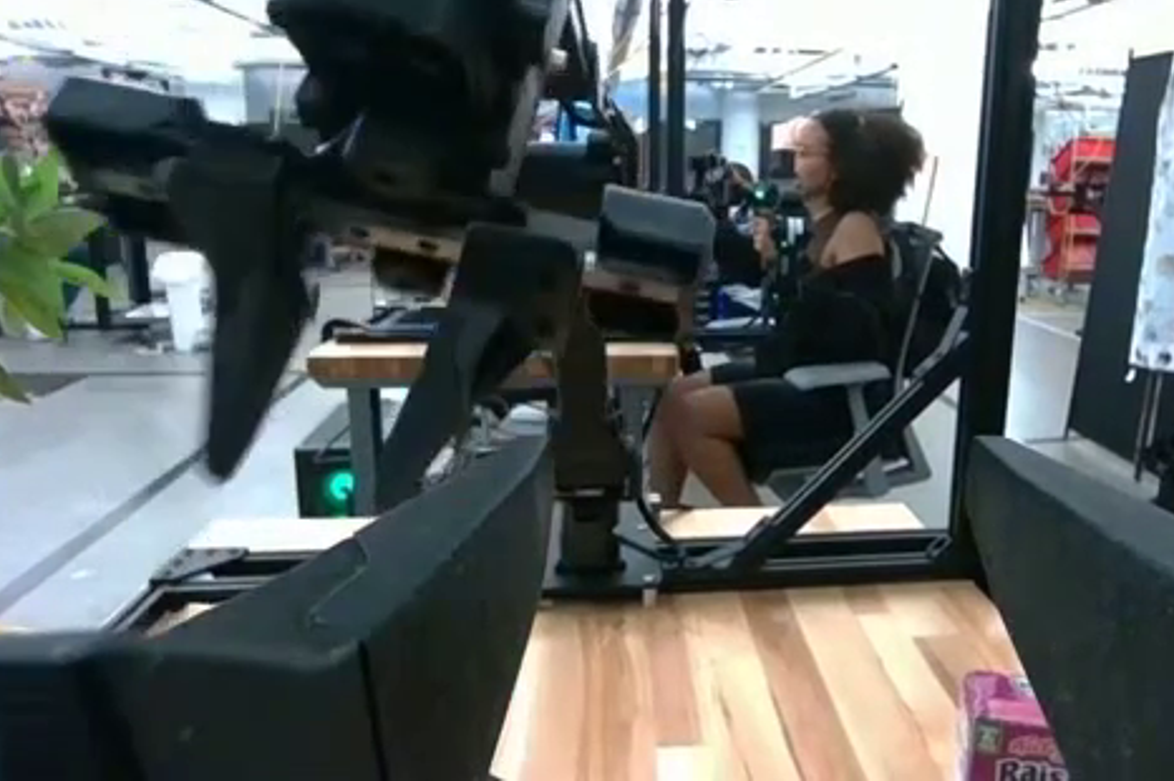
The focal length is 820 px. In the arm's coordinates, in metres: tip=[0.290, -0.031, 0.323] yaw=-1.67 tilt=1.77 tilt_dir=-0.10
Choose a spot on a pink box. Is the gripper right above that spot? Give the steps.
Pink box: at (1003, 696)
Where the gripper would land: below the image
Error right in the image ≈ 0.144 m
Error up in the image ≈ 0.273 m
Image right, in the arm's axes = (cos(yaw), sin(yaw)) = (cos(-1.67), sin(-1.67)) = (-0.099, -0.995)
Image up, in the arm's axes = (-sin(yaw), cos(yaw)) = (0.995, -0.099)
Move = error right · image right + error up · image up = 0.144 · (-0.099, -0.995) + 0.273 · (0.995, -0.099) = (0.257, -0.170) m
New position = tip + move = (0.290, -0.031) + (0.257, -0.170) = (0.547, -0.201) m
Distance to move = √(0.257² + (-0.170)²) = 0.308 m
Lined up (within 0.02 m)? 0.308 ≥ 0.02, so no
